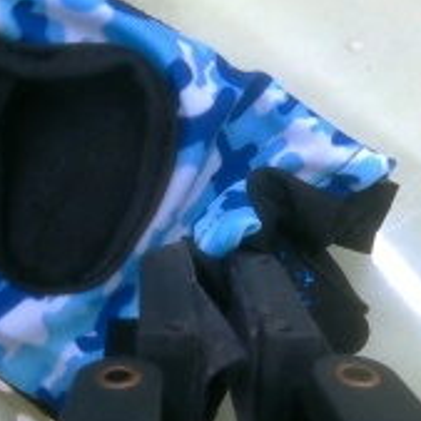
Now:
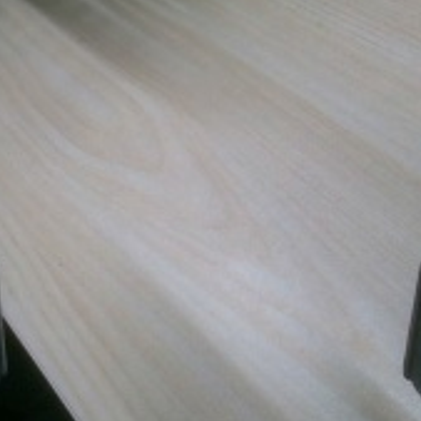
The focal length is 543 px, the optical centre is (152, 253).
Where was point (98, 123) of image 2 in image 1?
out of view
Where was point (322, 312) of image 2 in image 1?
out of view
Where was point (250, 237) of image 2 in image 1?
out of view
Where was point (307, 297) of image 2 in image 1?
out of view
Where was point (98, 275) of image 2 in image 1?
out of view
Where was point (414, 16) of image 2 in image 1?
out of view
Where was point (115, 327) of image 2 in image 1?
out of view
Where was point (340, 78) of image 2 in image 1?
out of view
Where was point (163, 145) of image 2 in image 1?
out of view
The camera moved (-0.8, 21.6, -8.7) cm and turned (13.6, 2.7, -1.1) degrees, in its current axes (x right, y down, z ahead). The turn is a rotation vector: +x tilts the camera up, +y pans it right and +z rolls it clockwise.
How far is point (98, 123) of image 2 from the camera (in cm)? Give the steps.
Match in image 1: out of view, so can't triangulate
Depth by eye: about 18.0 cm
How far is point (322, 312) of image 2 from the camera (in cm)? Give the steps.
Match in image 1: out of view, so can't triangulate
Depth by eye: about 13.2 cm
